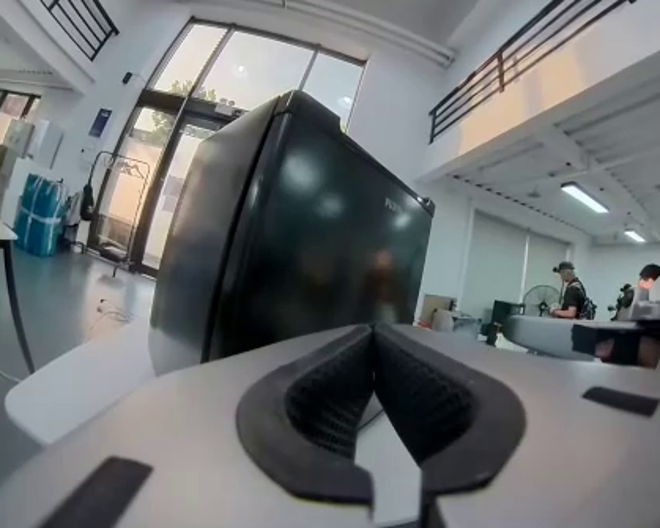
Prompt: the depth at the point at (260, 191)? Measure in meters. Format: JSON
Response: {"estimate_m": 0.227}

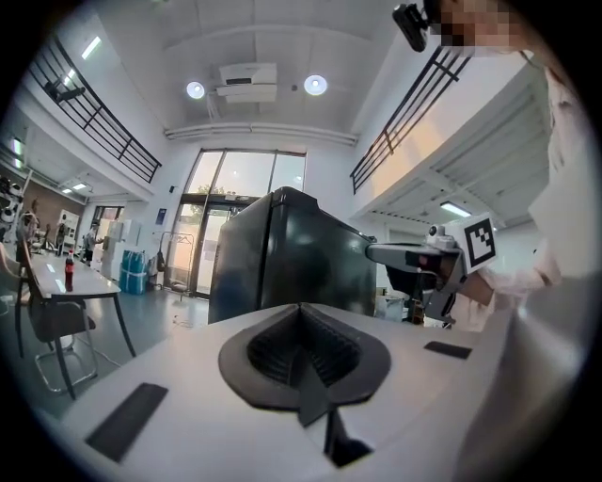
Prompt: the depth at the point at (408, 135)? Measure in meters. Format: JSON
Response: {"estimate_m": 1.511}

